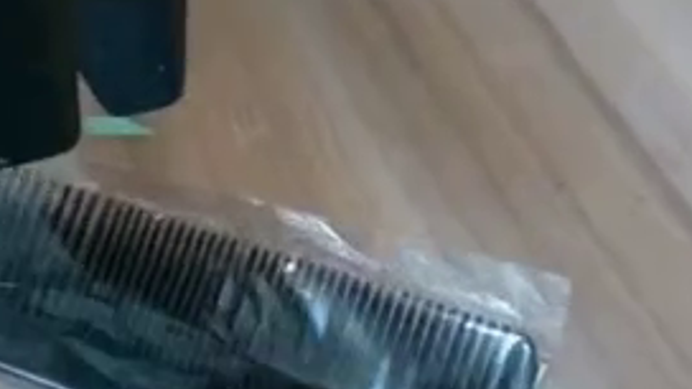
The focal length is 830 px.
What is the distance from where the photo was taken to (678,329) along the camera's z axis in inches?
4.76

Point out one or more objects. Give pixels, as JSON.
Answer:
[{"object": "clear packet", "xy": [113, 273]}]

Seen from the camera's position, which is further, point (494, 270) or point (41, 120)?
point (494, 270)

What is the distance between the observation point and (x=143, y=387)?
0.112 m

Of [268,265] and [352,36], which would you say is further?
[352,36]

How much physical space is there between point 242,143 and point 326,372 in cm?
4.0

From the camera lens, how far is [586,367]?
0.118 meters

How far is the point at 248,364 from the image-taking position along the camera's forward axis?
11.3 centimetres

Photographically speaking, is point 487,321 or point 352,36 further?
point 352,36

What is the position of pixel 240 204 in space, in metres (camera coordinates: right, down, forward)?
(-0.016, 0.002, 0.127)

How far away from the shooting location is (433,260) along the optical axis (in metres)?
0.124

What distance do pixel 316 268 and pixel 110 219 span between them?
32 mm

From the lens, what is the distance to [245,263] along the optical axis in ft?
0.389

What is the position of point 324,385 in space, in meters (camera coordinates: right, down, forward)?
(-0.003, 0.026, 0.112)

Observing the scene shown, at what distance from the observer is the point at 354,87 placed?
5.39 inches

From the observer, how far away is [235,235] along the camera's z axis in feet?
0.404

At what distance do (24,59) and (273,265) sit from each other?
0.054 metres

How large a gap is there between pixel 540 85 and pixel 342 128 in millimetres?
30
